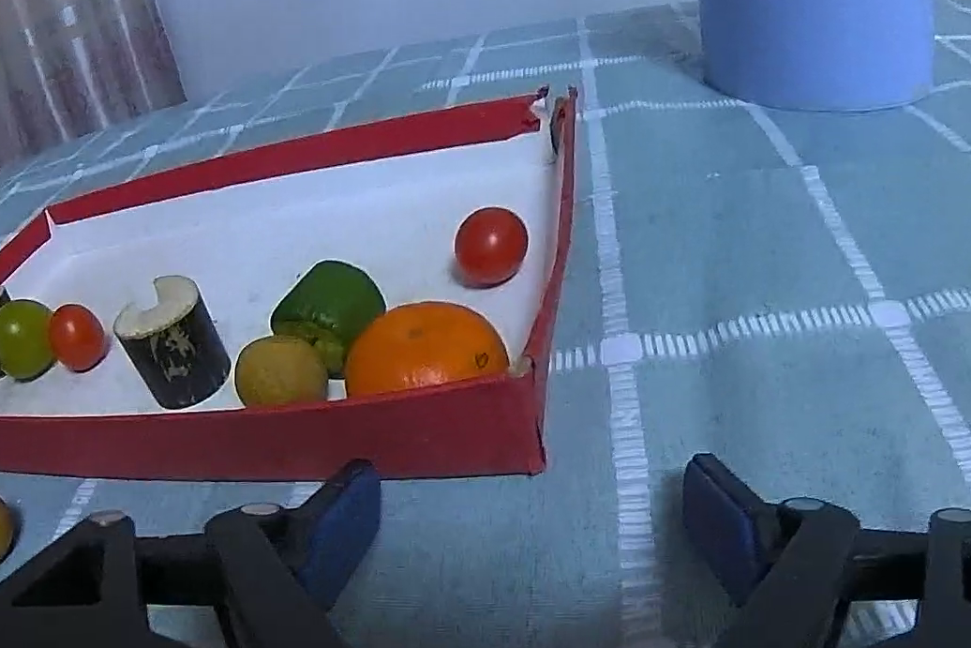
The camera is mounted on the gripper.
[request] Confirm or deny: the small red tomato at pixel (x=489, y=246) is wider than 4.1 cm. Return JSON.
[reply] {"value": false}
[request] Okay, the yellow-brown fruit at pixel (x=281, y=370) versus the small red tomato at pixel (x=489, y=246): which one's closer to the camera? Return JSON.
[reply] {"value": "yellow-brown fruit"}
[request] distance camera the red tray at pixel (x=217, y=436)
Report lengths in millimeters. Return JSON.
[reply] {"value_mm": 176}
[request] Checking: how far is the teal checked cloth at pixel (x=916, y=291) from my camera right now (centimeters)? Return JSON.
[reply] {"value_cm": 21.0}
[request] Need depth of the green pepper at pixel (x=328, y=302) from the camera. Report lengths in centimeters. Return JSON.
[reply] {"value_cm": 21.4}
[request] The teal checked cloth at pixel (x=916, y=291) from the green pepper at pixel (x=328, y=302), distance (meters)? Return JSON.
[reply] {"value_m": 0.192}
